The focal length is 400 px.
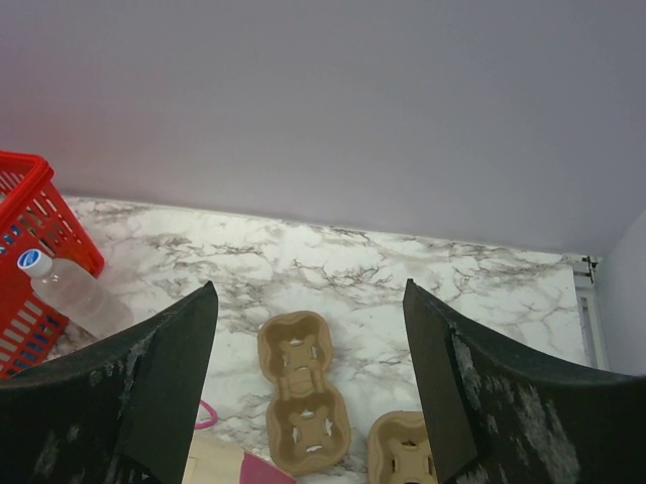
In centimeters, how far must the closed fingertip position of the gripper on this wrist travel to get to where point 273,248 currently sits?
58.2

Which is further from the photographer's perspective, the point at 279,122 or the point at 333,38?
the point at 279,122

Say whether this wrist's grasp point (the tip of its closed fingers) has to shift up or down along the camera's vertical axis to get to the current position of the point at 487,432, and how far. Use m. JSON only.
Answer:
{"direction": "down", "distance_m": 0.017}

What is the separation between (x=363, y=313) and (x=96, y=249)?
0.487m

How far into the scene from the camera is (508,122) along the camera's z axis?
48.9 cm

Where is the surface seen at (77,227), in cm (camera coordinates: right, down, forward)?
(-40.8, -2.8, 64.4)

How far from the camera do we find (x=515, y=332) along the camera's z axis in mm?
593

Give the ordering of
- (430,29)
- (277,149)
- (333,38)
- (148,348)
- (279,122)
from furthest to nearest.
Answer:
(277,149)
(279,122)
(333,38)
(430,29)
(148,348)

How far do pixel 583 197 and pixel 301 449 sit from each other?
1.730 feet

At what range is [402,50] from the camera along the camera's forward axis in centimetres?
44.7

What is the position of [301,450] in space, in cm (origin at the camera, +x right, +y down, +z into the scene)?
(-3.3, 27.5, 52.5)

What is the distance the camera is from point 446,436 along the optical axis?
10.1cm

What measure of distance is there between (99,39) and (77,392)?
23.89 inches

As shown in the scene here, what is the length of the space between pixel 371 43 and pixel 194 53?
232mm

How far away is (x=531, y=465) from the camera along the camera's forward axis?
0.211ft

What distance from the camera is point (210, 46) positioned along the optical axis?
19.55 inches

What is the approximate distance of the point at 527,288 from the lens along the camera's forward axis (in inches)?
24.86

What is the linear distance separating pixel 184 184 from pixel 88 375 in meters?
0.723

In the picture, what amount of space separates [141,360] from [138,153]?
70.4 centimetres

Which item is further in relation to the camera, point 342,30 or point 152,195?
point 152,195

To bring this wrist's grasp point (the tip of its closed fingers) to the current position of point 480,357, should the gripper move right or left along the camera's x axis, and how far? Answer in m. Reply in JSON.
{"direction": "right", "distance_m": 0.038}

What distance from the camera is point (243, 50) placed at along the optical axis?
49.2 cm

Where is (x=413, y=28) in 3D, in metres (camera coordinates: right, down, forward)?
(0.095, -0.233, 0.425)

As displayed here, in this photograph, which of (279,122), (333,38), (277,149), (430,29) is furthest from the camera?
(277,149)

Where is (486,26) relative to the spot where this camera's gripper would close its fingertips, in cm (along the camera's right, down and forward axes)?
(17.2, -24.5, 25.7)

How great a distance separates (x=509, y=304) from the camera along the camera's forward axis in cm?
61.9

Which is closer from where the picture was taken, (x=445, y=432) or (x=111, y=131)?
(x=445, y=432)
